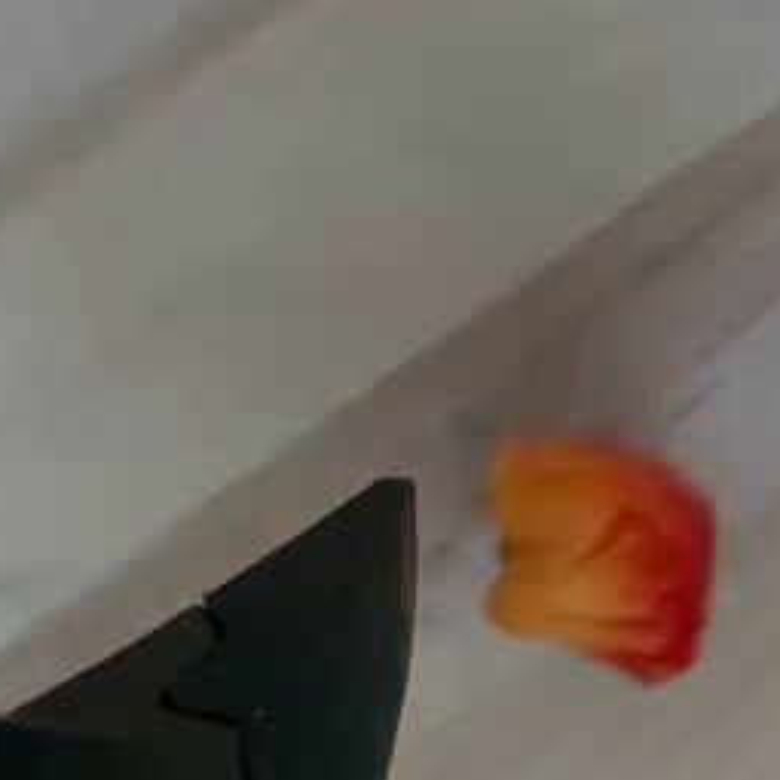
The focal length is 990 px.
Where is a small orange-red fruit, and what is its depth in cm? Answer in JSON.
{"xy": [601, 555], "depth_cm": 11.5}
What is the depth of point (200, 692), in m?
0.061
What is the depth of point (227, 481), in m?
0.128
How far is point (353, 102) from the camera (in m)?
0.116
